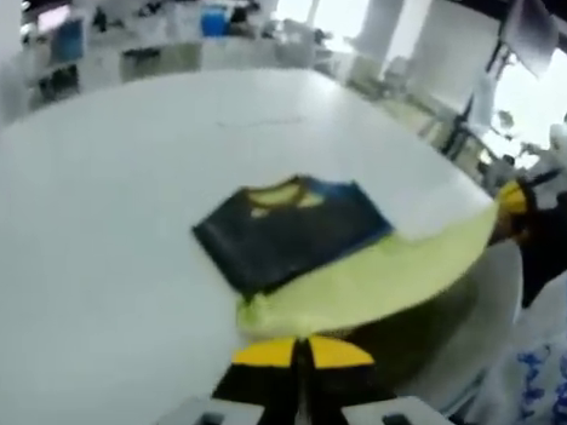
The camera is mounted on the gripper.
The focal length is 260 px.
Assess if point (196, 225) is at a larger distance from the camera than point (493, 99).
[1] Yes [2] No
2
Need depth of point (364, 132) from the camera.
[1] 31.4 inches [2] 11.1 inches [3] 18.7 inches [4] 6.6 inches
1
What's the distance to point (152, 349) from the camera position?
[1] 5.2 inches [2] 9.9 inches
2
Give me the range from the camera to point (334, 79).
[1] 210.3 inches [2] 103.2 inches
2
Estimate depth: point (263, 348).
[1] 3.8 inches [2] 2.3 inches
1
